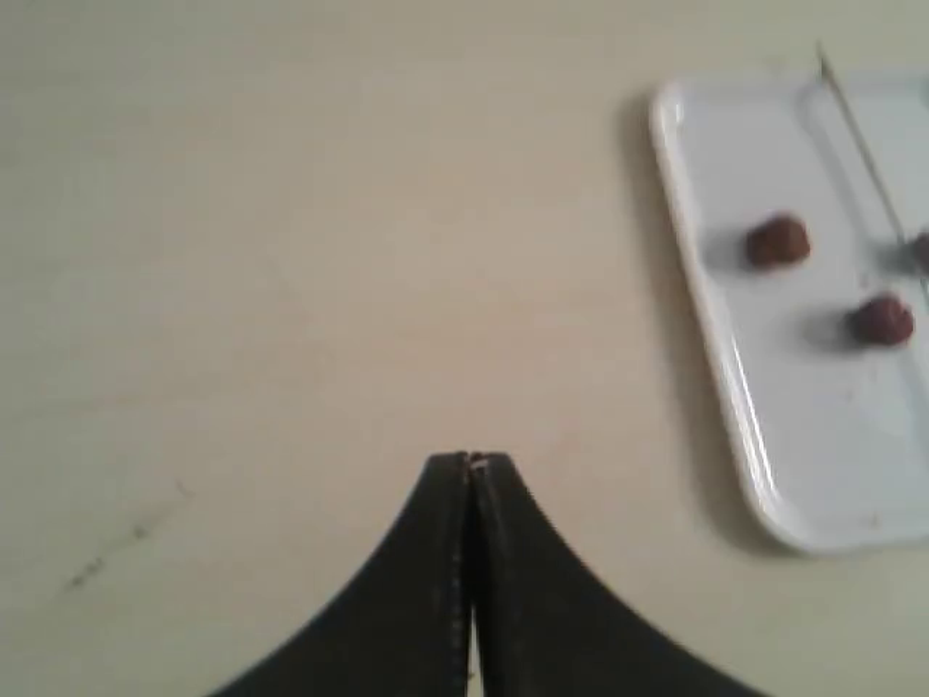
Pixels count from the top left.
Q: What is the depth value of the skewer?
A: 0.441 meters.
Q: Should the TCP slide left or right to align with the white tray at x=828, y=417?
A: Right.
Q: right shift needed to reach the skewer?
A: Yes.
Q: How far should the end effector advance along its axis to be level with the white tray?
A: 0.202 meters.
